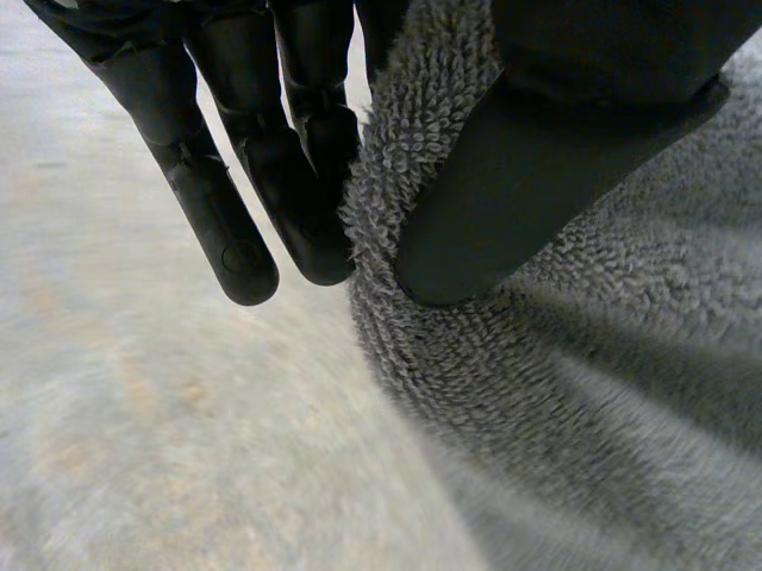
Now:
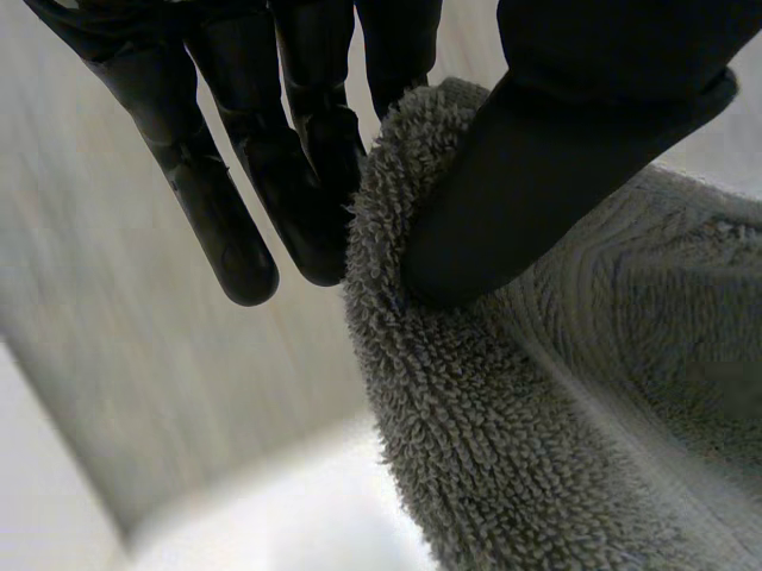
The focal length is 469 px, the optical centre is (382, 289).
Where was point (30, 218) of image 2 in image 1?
out of view
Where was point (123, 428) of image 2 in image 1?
out of view
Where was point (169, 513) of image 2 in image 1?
out of view
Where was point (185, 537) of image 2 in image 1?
out of view
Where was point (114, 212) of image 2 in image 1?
[77, 514]
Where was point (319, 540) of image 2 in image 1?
out of view
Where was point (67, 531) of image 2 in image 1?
out of view
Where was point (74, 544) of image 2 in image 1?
out of view
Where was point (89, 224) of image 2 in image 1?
[51, 532]
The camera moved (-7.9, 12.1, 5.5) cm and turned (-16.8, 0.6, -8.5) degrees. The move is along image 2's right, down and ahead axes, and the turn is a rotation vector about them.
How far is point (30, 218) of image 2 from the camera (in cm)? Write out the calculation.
Same point in image 1: out of view, so can't triangulate
Depth by eye ≈ 47.6 cm
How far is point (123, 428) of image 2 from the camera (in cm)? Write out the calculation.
Same point in image 1: out of view, so can't triangulate
Depth by eye ≈ 52.7 cm
